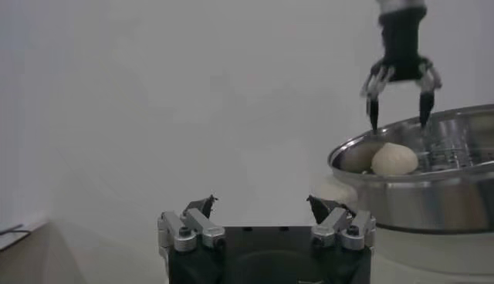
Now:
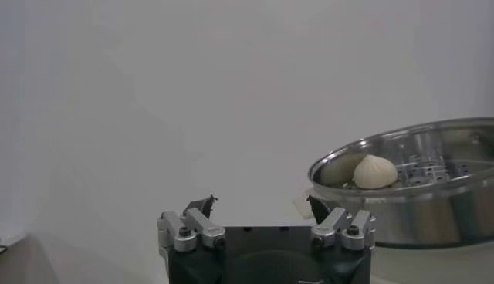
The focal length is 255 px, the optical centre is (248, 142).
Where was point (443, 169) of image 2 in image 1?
[467, 157]
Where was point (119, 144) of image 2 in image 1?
[134, 133]
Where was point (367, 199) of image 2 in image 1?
[389, 184]
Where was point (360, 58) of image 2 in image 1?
[378, 44]
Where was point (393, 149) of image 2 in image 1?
[415, 137]
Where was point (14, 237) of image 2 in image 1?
[34, 223]
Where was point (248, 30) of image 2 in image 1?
[263, 16]
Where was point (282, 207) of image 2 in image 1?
[296, 197]
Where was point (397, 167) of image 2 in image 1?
[418, 155]
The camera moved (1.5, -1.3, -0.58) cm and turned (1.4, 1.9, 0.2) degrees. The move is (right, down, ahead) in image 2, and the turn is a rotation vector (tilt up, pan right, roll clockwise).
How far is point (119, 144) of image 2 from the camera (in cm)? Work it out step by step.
Same point in image 1: (134, 133)
Lens distortion: small
Without the rotation = (134, 133) rotated by (-1.4, -1.9, -0.2) degrees = (124, 140)
Parallax in x = 124 − 119 = 5 px, too small to triangulate
Depth by eye ≈ 62.2 cm
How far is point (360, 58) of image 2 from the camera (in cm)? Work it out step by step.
Same point in image 1: (378, 44)
Lens distortion: small
Without the rotation = (378, 44) rotated by (-1.4, -1.9, -0.2) degrees = (366, 52)
Parallax in x = 366 − 360 = 6 px, too small to triangulate
Depth by eye ≈ 66.5 cm
